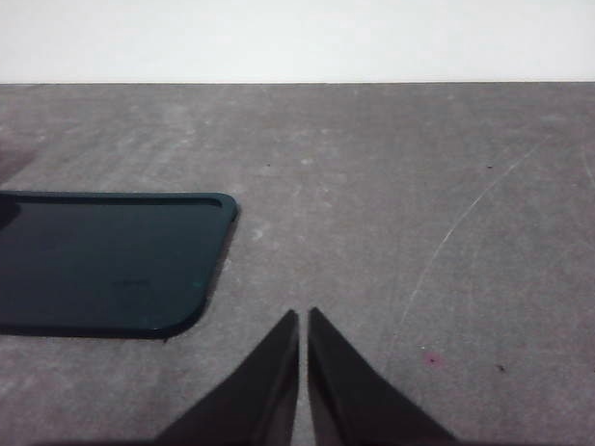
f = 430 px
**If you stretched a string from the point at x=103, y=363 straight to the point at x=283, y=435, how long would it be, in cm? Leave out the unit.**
19.5

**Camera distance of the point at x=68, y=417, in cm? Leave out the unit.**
22.7

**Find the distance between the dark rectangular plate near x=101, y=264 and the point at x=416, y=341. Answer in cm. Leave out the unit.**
22.8

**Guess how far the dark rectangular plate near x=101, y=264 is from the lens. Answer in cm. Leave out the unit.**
32.4

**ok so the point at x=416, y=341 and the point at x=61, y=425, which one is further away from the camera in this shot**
point at x=416, y=341

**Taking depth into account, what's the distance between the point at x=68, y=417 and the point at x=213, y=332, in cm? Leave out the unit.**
8.6

